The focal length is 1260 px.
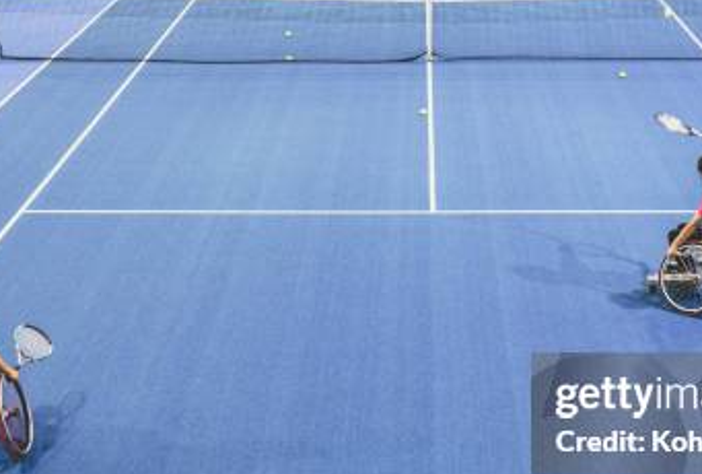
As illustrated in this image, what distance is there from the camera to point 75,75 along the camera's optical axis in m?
19.8

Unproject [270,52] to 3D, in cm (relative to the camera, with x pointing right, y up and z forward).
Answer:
(-131, 301, 2078)

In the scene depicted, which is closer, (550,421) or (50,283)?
(550,421)

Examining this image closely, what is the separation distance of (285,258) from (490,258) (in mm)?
2112

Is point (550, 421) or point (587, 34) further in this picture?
point (587, 34)

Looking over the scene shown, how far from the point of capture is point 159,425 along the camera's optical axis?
32.7 feet

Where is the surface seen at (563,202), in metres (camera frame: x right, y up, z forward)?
(2.41, 0.39, 14.25)

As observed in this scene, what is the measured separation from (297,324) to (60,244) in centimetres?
330

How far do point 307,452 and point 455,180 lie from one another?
6.18m

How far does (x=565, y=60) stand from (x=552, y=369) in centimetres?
1042

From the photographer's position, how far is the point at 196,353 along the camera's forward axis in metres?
11.1

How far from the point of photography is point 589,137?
16.5m

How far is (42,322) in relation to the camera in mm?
11712

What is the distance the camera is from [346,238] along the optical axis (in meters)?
13.4

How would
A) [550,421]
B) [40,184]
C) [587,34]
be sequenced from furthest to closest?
[587,34] → [40,184] → [550,421]

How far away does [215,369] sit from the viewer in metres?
10.8

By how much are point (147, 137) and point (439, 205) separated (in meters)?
4.56

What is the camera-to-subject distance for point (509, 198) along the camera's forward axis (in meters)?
14.4

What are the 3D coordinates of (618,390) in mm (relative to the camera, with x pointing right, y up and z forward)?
(2234, -1280, 10396)

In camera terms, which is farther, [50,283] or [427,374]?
[50,283]

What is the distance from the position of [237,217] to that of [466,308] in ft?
11.3

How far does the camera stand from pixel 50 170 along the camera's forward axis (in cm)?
1572

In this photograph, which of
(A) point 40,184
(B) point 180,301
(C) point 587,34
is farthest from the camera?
(C) point 587,34
